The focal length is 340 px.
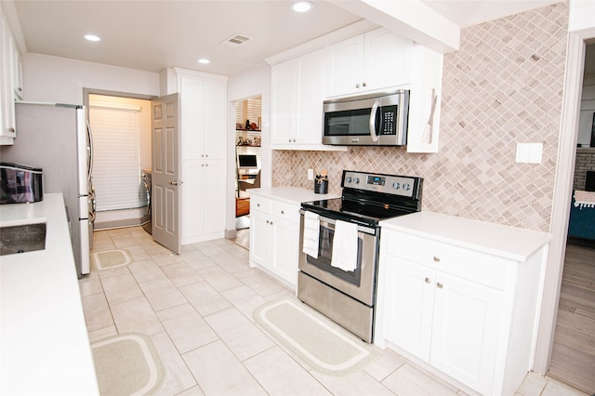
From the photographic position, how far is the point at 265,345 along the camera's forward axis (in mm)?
2373

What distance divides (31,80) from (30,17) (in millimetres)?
1429

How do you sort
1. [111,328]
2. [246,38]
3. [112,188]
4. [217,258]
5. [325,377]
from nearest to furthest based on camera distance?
[325,377]
[111,328]
[246,38]
[217,258]
[112,188]

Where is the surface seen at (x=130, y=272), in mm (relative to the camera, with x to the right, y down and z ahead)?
(-1791, 803, 3660)

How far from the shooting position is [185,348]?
2.33m

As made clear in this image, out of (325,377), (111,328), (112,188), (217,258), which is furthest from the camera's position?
(112,188)

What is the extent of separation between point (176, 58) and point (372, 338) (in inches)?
140

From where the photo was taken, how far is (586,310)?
2996mm

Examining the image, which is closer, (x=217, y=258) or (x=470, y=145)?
(x=470, y=145)

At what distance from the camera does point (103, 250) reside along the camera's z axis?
4371 mm

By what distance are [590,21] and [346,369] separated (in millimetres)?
2426

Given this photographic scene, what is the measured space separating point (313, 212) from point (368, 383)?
1.26 m

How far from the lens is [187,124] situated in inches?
179

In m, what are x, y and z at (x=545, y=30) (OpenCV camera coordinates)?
(1.47, -1.00, 2.02)

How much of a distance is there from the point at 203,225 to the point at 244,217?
5.61 feet

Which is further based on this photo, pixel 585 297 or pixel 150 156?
pixel 150 156

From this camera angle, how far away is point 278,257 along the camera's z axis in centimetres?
330

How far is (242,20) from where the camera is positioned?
108 inches

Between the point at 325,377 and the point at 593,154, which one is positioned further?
the point at 593,154

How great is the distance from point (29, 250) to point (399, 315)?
2.41 metres

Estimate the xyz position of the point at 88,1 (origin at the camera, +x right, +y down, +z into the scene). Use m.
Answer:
(-1.50, -1.42, 2.46)

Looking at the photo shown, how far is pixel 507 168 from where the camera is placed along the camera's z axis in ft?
7.29

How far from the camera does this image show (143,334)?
8.15 ft
